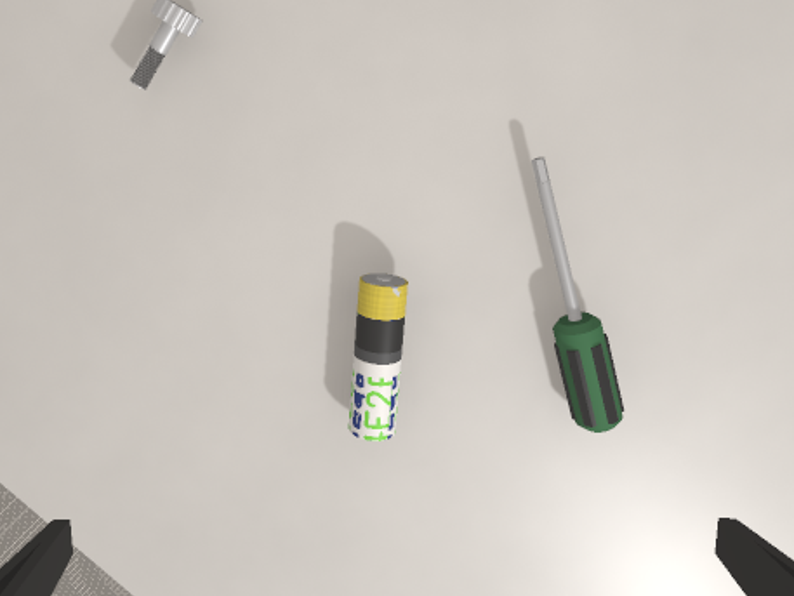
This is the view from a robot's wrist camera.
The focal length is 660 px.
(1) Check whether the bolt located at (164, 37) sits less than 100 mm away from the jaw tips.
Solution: No
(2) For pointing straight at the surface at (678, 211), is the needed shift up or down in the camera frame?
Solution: It has to go up to point at the surface at (678, 211).
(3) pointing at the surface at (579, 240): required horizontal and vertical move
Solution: 96 mm to the right and 9 mm up to line up with the surface at (579, 240).
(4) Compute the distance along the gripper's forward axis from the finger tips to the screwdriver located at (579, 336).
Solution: Approx. 168 mm.
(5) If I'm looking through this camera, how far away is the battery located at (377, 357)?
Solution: Somewhere near 279 mm.
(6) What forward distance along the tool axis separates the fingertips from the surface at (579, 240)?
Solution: The surface at (579, 240): 188 mm.
